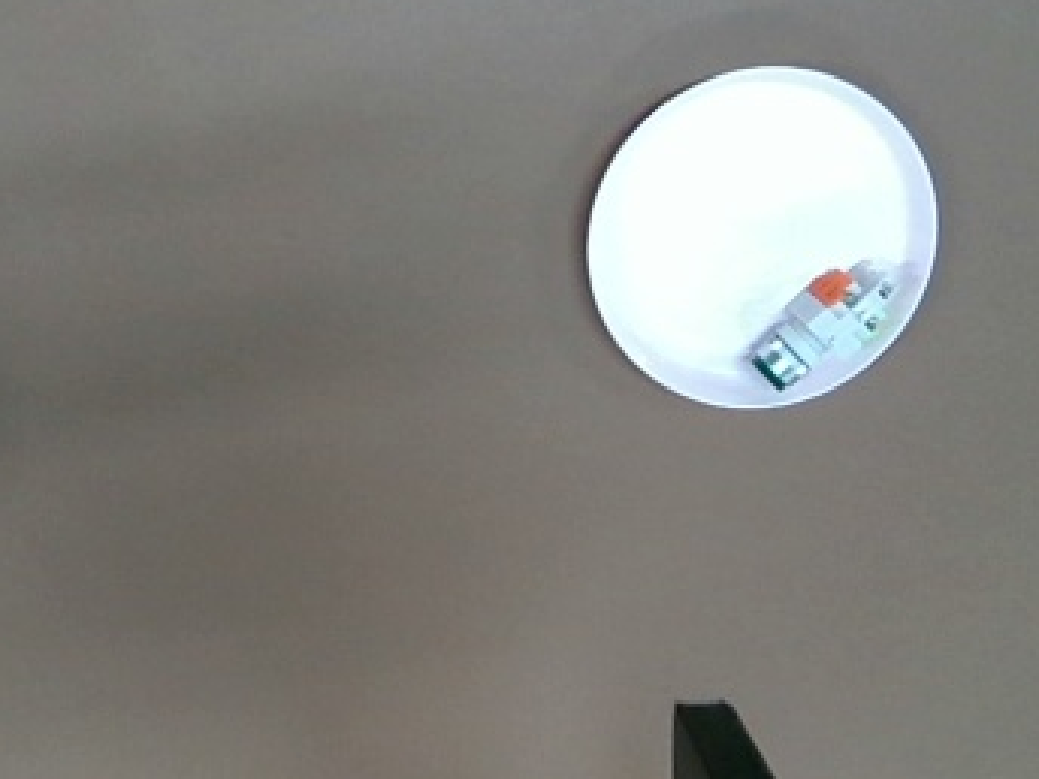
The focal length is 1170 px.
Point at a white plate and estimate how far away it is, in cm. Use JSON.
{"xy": [771, 176], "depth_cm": 61.8}
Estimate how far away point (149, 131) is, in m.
0.617
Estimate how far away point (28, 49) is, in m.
0.607
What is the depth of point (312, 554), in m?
0.681
